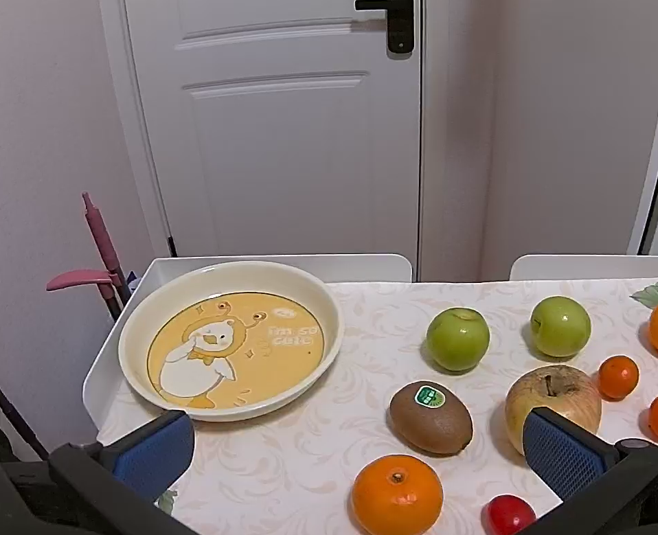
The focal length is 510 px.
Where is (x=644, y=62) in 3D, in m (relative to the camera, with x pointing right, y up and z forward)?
(0.364, 0.249, 0.482)

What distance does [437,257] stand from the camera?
1548 millimetres

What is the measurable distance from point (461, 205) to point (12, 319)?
1.194m

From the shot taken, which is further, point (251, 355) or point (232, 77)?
point (232, 77)

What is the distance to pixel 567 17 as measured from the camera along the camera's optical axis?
69.1cm

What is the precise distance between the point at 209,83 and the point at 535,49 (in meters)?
0.828

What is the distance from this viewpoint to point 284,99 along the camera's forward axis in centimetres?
130.3

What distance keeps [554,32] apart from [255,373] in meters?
0.754

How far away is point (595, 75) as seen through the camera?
2.055ft

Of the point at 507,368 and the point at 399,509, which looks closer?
the point at 399,509

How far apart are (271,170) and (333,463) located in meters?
1.154

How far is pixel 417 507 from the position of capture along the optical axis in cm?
28.4

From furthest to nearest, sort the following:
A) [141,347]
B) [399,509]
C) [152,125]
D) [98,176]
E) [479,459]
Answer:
[152,125] > [98,176] > [141,347] > [479,459] > [399,509]

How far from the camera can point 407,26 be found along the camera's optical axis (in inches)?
45.41

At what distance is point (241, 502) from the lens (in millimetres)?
331

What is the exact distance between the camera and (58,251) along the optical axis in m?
1.060

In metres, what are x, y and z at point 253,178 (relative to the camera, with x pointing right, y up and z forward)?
(-0.216, 0.255, 1.439)

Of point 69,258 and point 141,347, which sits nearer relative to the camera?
point 141,347

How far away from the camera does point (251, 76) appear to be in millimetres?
1272

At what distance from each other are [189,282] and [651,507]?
1.557 feet

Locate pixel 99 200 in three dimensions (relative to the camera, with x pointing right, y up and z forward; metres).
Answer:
(-0.605, 0.180, 1.244)

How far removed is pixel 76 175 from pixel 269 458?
40.71 inches

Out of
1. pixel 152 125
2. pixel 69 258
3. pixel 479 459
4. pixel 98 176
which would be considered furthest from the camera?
pixel 152 125
